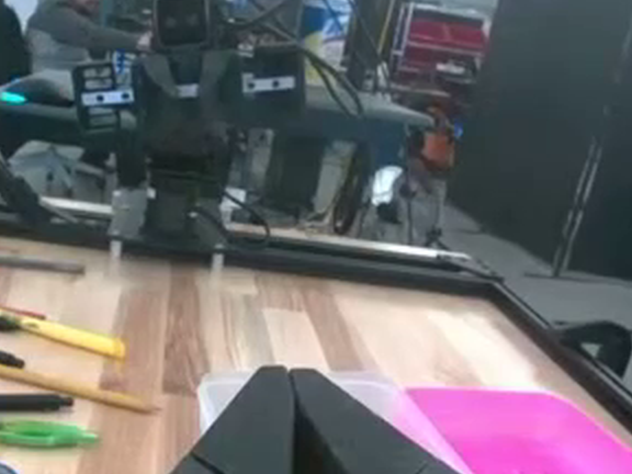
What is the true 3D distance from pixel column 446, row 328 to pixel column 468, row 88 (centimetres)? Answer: approx. 425.3 cm
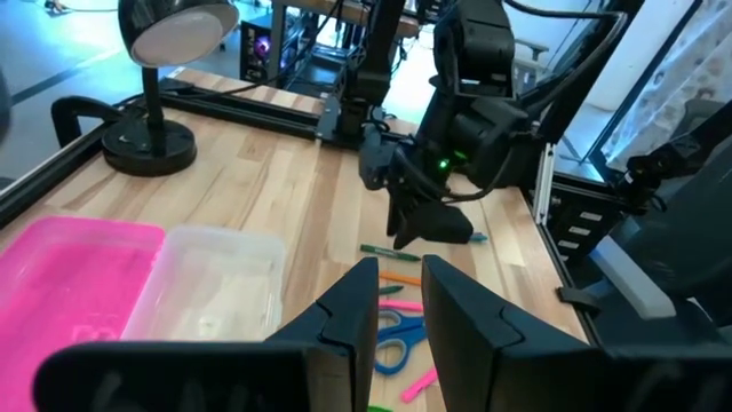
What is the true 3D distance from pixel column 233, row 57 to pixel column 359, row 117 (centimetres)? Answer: approx. 279.1 cm
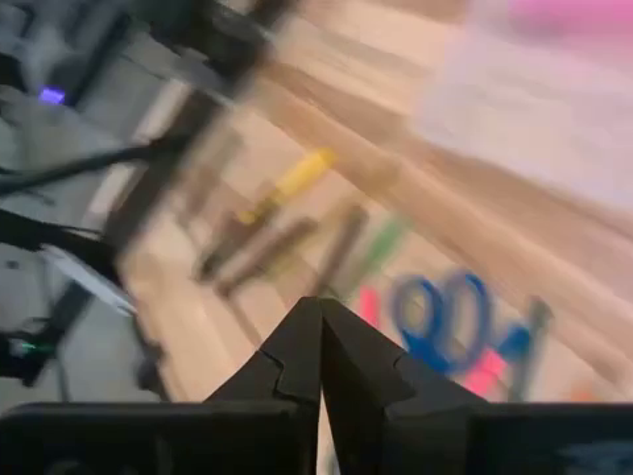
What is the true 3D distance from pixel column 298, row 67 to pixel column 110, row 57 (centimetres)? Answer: approx. 63.8 cm
